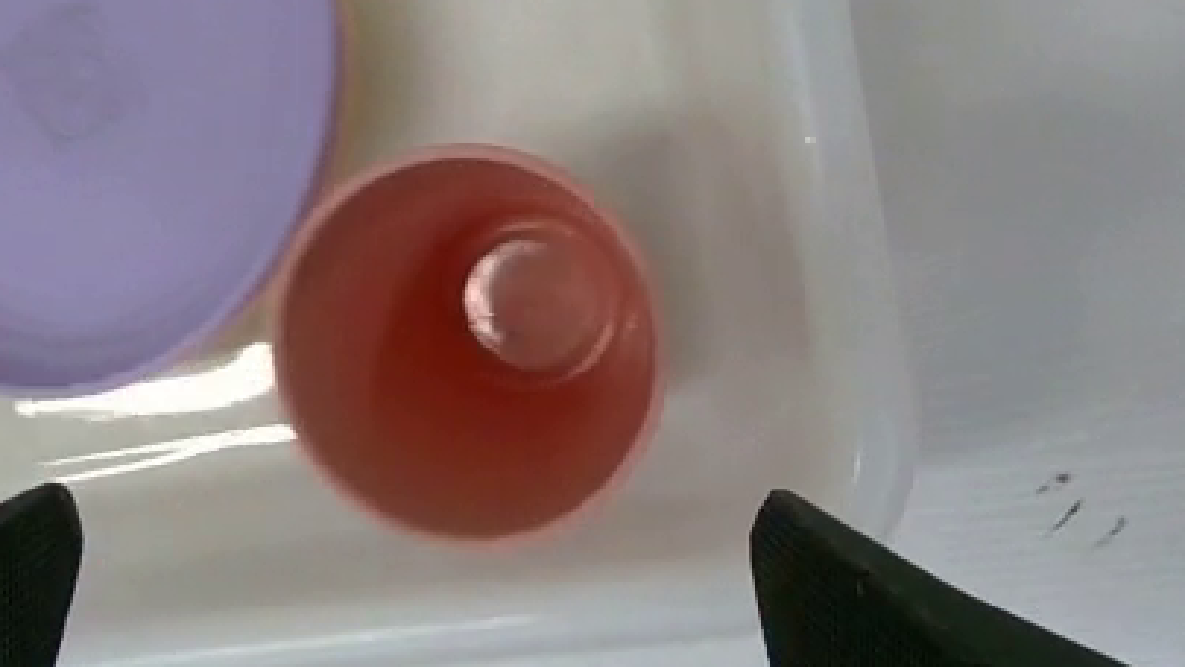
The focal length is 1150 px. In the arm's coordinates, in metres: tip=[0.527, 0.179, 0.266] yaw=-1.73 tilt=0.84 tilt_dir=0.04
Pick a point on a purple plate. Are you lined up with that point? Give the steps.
Purple plate: pixel (57, 19)
Where the gripper would land if it went straight down: (579, 397)
Error right in the picture ≈ -0.169 m
Error up in the picture ≈ 0.118 m
Picture right, in the arm's axes = (cos(yaw), sin(yaw)) = (cos(-1.73), sin(-1.73)) = (-0.159, -0.987)
Picture up, in the arm's axes = (-sin(yaw), cos(yaw)) = (0.987, -0.159)
Move = error right × picture right + error up × picture up = -0.169 × (-0.159, -0.987) + 0.118 × (0.987, -0.159) = (0.143, 0.148) m
Target = tip + move = (0.527, 0.179) + (0.143, 0.148) = (0.670, 0.327) m
Length of the move = √(0.143² + 0.148²) = 0.206 m
Lined up (within 0.02 m)? 0.206 ≥ 0.02, so no
